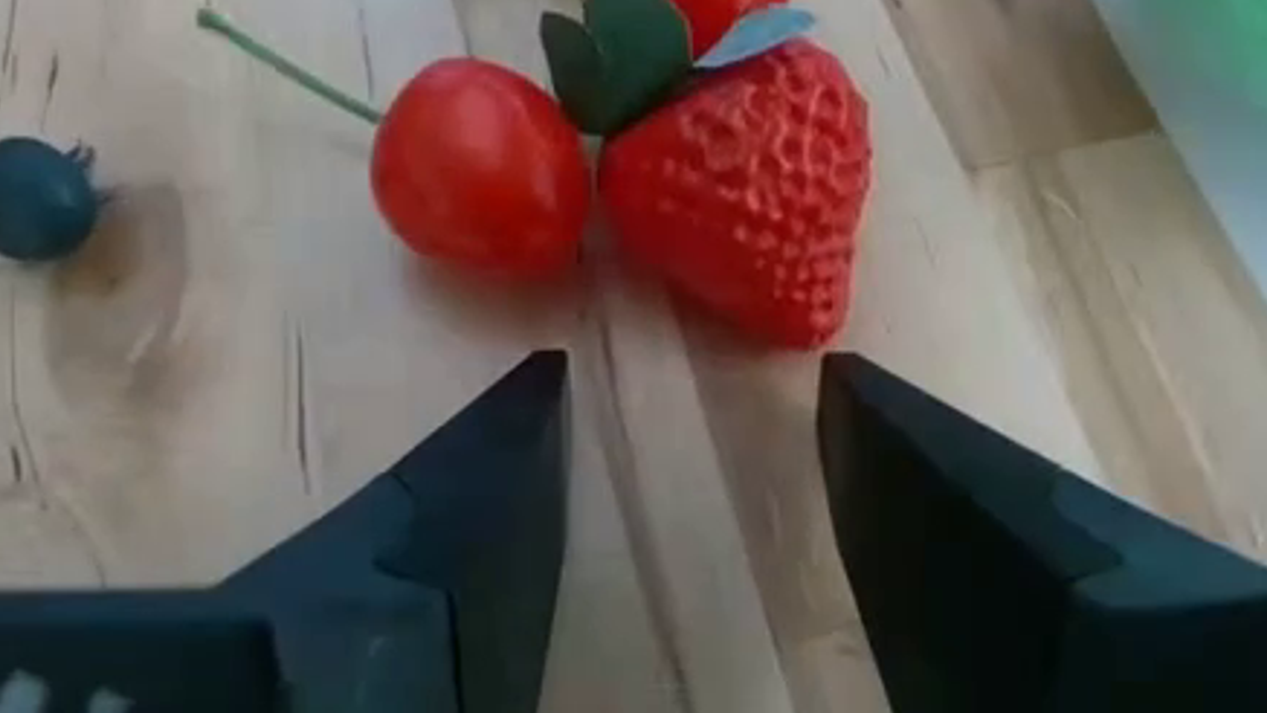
After rotating the photo 90 degrees counterclockwise, is the red tomato near (479, 166) higher or lower than the strawberry near (752, 189)?
lower

After turning the printed photo 360 degrees, which side of the red tomato near (479, 166) is the strawberry near (752, 189) on, left or right?
right

